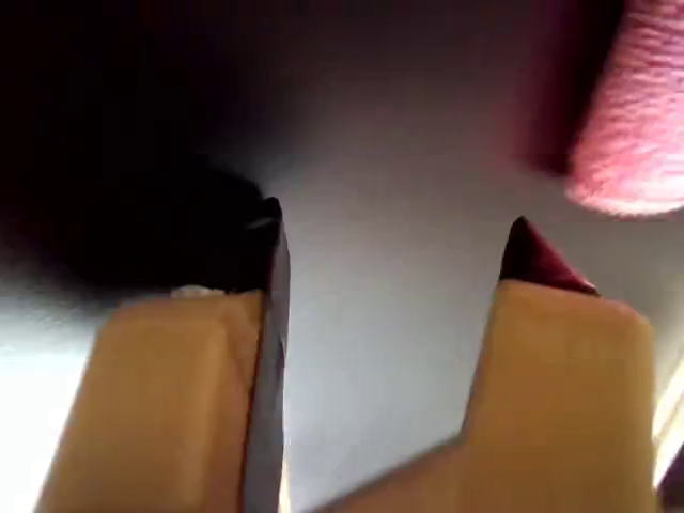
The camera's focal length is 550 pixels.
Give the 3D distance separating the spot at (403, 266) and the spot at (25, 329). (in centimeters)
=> roughly 11.4 centimeters
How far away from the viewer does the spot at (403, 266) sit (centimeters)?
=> It's roughly 18.8 centimeters from the lens.
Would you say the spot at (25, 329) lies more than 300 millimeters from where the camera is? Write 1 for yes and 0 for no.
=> 0
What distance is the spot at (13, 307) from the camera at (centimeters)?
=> Somewhere near 13.2 centimeters.
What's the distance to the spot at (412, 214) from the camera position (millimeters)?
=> That's 180 millimeters.
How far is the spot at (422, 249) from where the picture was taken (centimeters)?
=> Looks like 18.9 centimeters.
